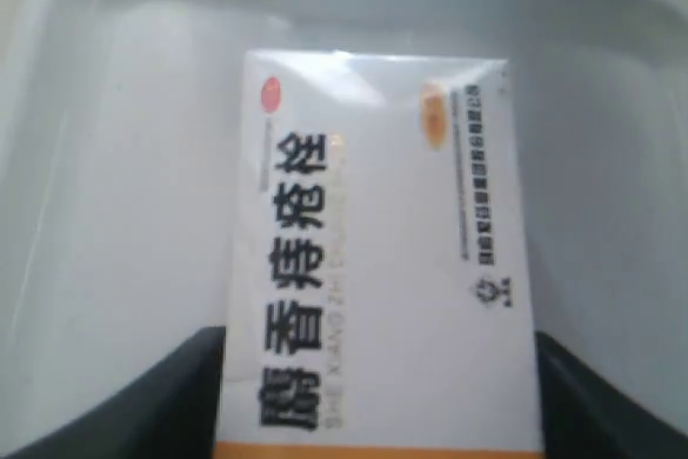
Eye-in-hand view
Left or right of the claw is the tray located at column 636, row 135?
Right for the tray located at column 636, row 135.

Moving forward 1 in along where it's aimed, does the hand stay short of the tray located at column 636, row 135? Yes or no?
yes

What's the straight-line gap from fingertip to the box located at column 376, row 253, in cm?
I'd put it at 3.3 cm.

